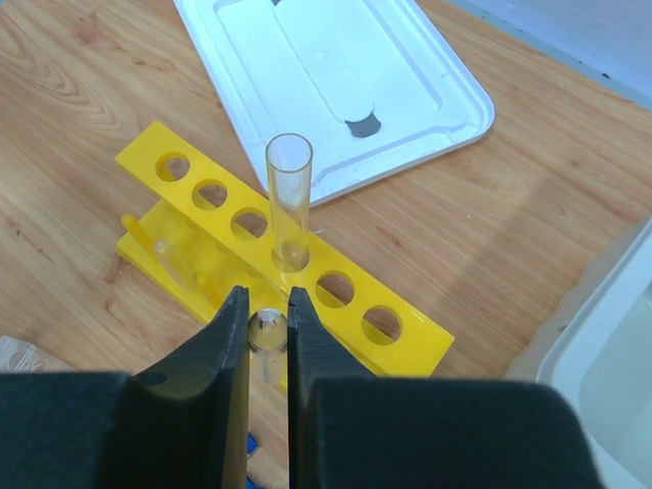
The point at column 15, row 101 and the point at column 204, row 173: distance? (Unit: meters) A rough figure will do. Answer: Approx. 0.26 m
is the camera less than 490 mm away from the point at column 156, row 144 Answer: Yes
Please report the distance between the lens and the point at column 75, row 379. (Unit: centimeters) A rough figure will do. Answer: Approx. 3 cm
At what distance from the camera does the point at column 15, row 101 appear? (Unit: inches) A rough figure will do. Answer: Approx. 15 in
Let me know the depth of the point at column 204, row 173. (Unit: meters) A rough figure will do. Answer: Approx. 0.27 m
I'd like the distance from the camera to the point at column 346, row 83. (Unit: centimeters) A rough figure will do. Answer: Approx. 41 cm
